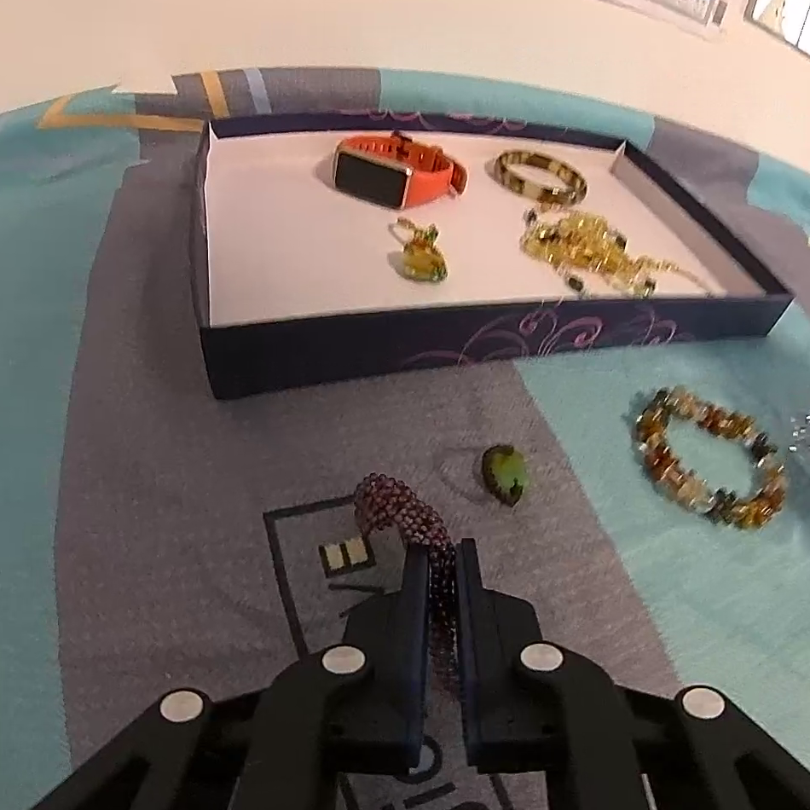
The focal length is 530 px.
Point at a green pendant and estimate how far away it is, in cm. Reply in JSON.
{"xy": [505, 465], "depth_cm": 16.2}
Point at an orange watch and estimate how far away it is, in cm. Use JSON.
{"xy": [396, 172], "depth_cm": 23.6}
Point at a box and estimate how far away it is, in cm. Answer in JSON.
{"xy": [301, 292], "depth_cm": 20.2}
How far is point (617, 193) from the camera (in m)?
0.33
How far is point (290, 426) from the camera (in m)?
0.16
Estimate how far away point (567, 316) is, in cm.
19.0
